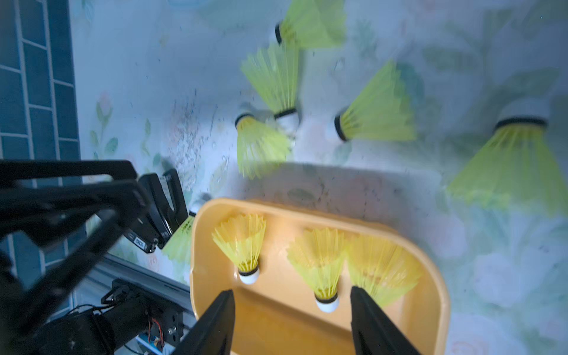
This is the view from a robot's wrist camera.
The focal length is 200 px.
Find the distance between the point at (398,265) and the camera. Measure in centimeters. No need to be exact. 20 cm.
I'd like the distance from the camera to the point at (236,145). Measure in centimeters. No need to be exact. 26 cm.
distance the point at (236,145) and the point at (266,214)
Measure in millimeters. 93 mm.
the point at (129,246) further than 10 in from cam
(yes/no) Yes.
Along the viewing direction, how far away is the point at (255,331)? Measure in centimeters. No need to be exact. 24 cm.
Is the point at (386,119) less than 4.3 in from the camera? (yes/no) No.
